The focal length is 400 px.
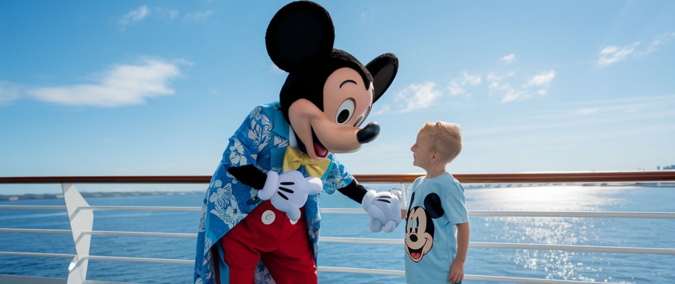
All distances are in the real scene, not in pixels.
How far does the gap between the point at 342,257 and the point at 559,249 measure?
14569 mm

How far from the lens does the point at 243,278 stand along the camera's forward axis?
4.25 ft

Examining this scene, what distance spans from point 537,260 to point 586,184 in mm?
15724

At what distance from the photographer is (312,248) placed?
1438 millimetres

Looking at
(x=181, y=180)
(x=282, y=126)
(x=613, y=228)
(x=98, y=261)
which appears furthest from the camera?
(x=613, y=228)

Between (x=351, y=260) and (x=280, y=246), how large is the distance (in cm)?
1443

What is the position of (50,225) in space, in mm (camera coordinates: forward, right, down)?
(29094, -20714, 6041)

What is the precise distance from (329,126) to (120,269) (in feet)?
48.4

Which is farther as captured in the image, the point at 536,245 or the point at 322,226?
the point at 322,226

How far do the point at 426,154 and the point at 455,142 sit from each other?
10 centimetres

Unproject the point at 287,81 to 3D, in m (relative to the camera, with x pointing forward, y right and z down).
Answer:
(1.27, -0.16, -0.19)

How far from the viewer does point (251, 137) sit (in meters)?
1.21

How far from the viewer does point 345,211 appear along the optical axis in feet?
6.25

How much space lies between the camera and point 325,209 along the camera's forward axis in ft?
6.06

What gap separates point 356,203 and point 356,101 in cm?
50

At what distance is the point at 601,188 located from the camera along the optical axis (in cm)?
6550

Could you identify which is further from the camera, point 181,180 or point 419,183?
point 181,180

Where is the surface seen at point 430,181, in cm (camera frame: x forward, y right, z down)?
(129, 30, 13)

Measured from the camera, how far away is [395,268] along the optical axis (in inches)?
583

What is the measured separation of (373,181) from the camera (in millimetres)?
1764

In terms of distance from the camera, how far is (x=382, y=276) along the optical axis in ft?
33.8

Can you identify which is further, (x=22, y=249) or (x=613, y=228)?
(x=613, y=228)

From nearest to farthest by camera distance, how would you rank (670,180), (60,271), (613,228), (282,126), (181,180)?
(282,126), (670,180), (181,180), (60,271), (613,228)
